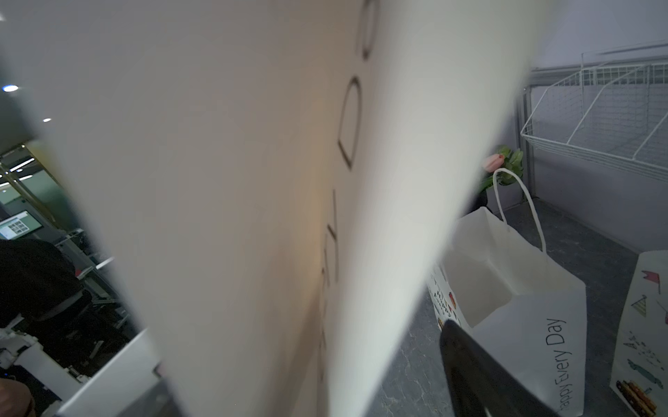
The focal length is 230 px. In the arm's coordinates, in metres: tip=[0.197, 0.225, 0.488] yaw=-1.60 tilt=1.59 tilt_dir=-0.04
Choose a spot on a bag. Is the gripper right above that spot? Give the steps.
Bag: pixel (520, 309)
Where the gripper would land: below the picture
Gap right in the picture: about 0.153 m
Gap up in the picture: about 0.146 m
Picture right, in the arm's axes = (cos(yaw), sin(yaw)) = (cos(-1.60), sin(-1.60)) = (-0.029, -1.000)
Picture up, in the arm's axes = (-sin(yaw), cos(yaw)) = (1.000, -0.029)
Move = gap right * picture right + gap up * picture up = 0.153 * (-0.029, -1.000) + 0.146 * (1.000, -0.029) = (0.142, -0.157) m
Target = tip + move = (0.197, 0.225) + (0.142, -0.157) = (0.339, 0.068) m
Distance to move = sqrt(0.142^2 + (-0.157)^2) = 0.212 m
Lined up (within 0.02 m)? 0.212 >= 0.02, so no
